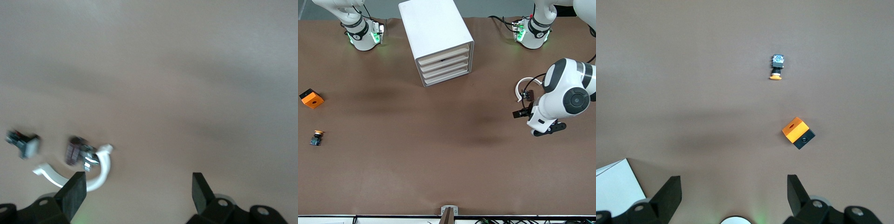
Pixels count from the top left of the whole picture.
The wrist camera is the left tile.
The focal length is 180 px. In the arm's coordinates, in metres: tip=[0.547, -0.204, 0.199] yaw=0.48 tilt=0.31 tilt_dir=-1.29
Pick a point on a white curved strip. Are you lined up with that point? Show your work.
White curved strip: at (105, 169)
Spot straight below the gripper: (150, 106)
Error right in the picture ≈ -0.104 m
Error up in the picture ≈ -0.145 m
Picture right, in the arm's axes = (cos(yaw), sin(yaw)) = (cos(0.48), sin(0.48)) = (0.887, 0.462)
Picture up, in the arm's axes = (-sin(yaw), cos(yaw)) = (-0.462, 0.887)
Move = error right * picture right + error up * picture up = -0.104 * (0.887, 0.462) + (-0.145) * (-0.462, 0.887) = (-0.025, -0.177) m
Goal = tip + move = (0.547, -0.204) + (-0.025, -0.177) = (0.522, -0.381) m
Distance to move = sqrt((-0.025)^2 + (-0.177)^2) = 0.179 m
Lined up (within 0.02 m)? 0.179 >= 0.02, so no
